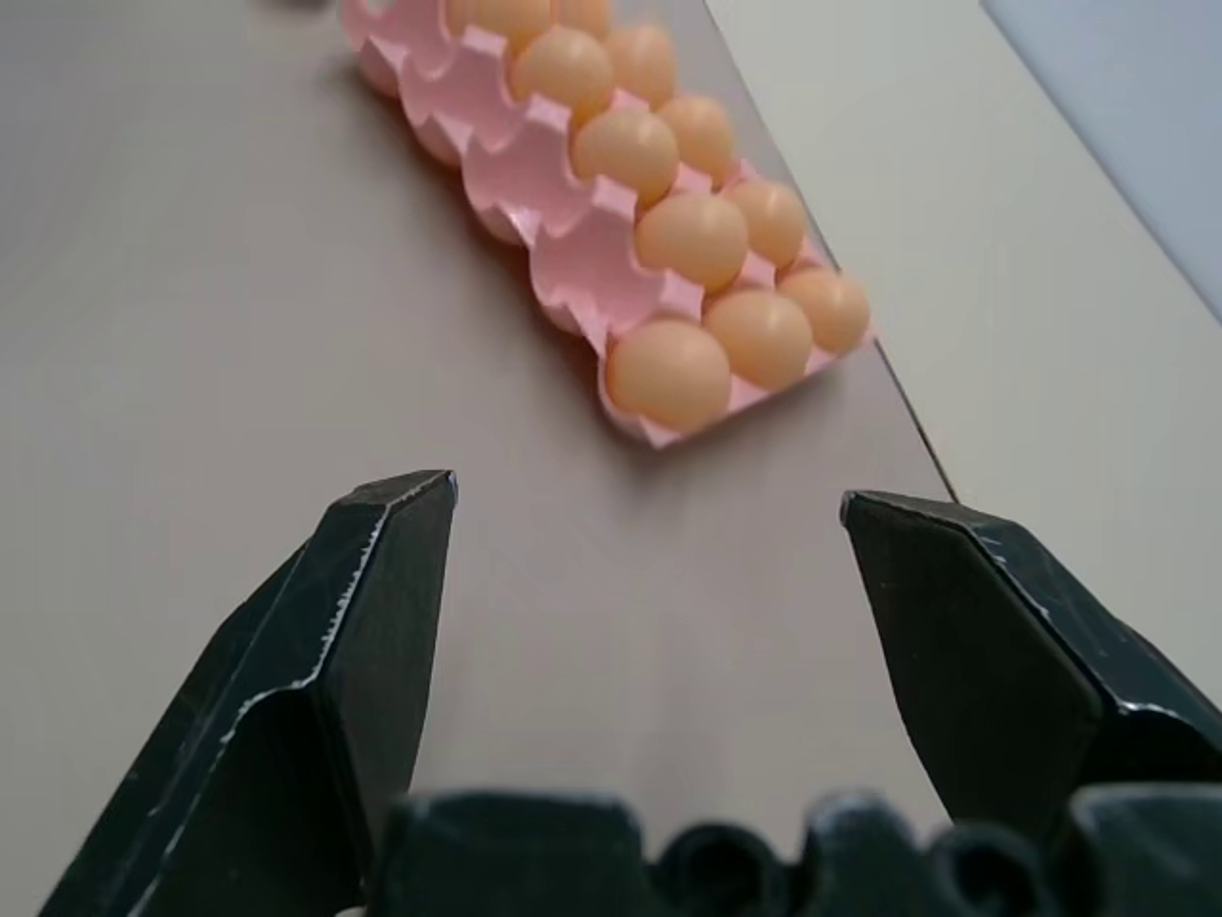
Provide the 3D position vector of the egg in the camera's frame, axes x right, y down, z forward, in inches.
(0.8, -1.1, 9.4)
